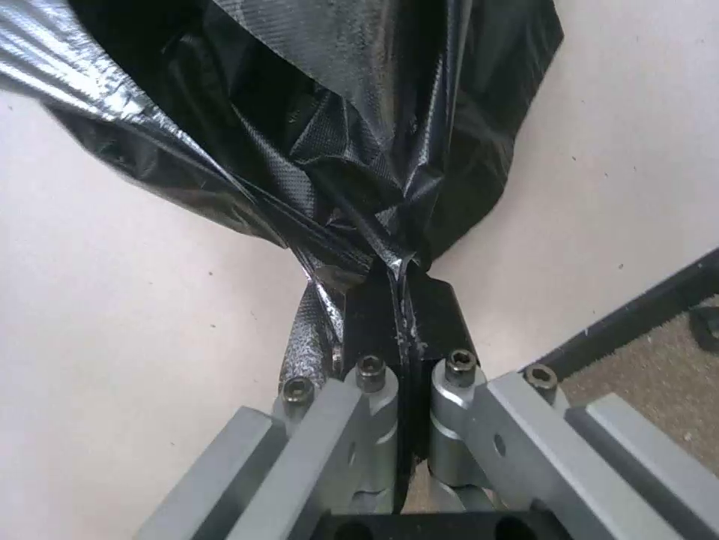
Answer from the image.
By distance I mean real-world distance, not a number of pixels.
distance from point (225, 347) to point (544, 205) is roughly 42.5 centimetres
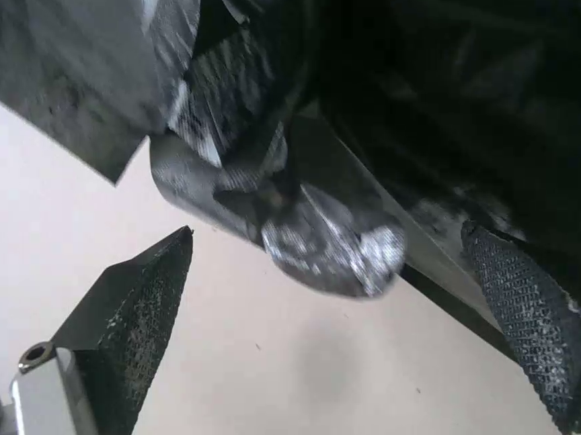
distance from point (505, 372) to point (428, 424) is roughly 11.1 centimetres
